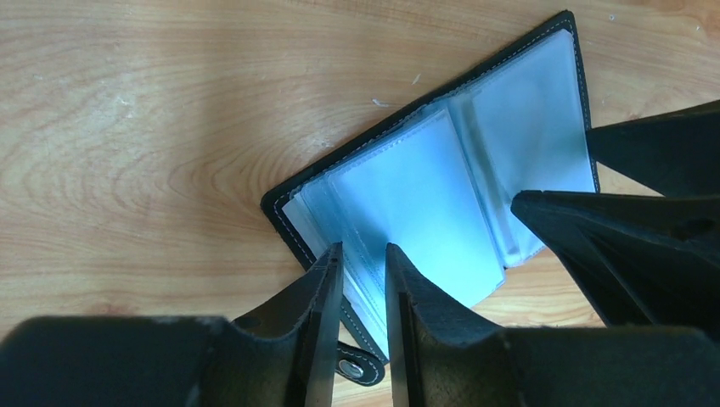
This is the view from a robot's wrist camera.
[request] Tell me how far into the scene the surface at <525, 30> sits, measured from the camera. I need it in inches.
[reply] I'd estimate 6.2 in.
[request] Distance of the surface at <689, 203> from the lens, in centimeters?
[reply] Somewhere near 9.9 cm.
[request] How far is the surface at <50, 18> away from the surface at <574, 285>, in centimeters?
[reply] My estimate is 27.3 cm.
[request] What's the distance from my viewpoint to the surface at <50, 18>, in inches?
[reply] Maybe 3.9 in.
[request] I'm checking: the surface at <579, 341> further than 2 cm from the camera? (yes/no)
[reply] yes
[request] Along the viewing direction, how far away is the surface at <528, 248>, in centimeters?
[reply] About 18.0 cm from the camera.
